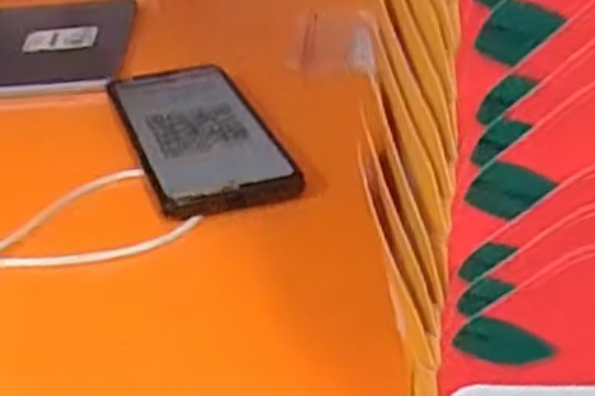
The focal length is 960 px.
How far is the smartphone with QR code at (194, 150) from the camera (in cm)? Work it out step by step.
Endpoints: (108, 84), (303, 191)
Real span ~ 13.2 cm
Apparent span = sqrt((303 - 108)**2 + (191 - 84)**2) = 222 px
Depth = focal length * real span / apparent span = 960 * 13.2 / 222 = 57.1 cm
